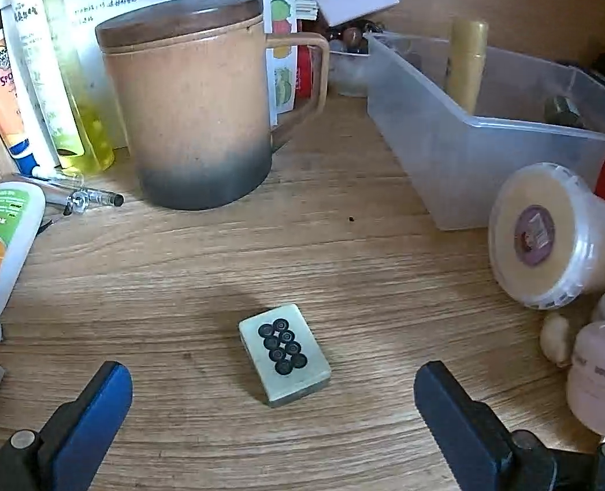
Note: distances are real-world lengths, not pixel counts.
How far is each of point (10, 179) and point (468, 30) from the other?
35.8 cm

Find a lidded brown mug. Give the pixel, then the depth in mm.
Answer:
[195,101], 152 mm

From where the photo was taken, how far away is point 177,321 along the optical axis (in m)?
0.153

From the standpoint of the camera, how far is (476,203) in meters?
0.181

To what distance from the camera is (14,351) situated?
133 millimetres

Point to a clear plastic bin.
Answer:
(493,135)

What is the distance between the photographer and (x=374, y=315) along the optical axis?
6.19 inches

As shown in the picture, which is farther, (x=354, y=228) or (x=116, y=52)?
(x=354, y=228)

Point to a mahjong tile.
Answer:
[284, 363]

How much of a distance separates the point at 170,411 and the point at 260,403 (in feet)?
0.119

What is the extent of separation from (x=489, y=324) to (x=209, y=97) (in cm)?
17.1

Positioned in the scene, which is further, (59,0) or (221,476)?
(59,0)

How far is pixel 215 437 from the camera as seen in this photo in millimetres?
117

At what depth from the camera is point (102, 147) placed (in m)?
0.236

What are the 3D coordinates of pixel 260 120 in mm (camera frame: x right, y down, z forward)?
(-22, -69, 187)

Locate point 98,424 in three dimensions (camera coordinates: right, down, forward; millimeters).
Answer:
(-53, 47, 74)

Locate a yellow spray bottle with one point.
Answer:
[57,60]

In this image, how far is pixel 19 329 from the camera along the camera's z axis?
143 mm

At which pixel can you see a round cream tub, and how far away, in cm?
[556, 235], 12.8 cm

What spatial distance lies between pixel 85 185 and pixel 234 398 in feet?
0.647

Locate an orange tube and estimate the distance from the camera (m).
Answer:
[2,88], 0.184 m

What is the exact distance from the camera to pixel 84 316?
152 mm
